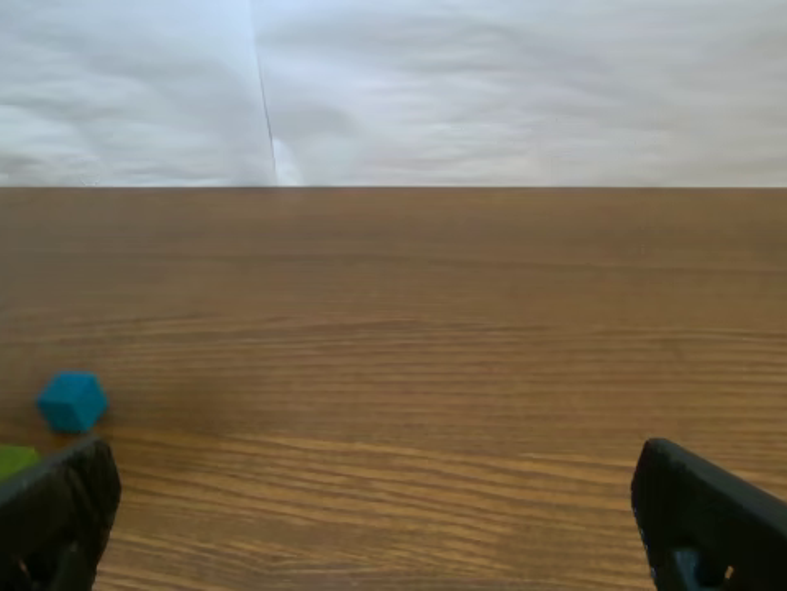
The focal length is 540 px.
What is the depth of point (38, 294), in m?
0.49
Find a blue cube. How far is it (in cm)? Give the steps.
Location: (71, 401)
Opposite edges: (51, 427), (95, 376)
Apparent size = sqrt((95 - 51)^2 + (427 - 376)^2) = 67 px
Physical size ≈ 4.2 cm
Depth = focal length * physical size / apparent size = 540 * 4.2 / 67 = 33.9 cm
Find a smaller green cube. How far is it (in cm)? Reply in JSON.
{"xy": [5, 460], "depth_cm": 28.7}
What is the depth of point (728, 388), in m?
0.34
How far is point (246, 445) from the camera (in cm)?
32.6
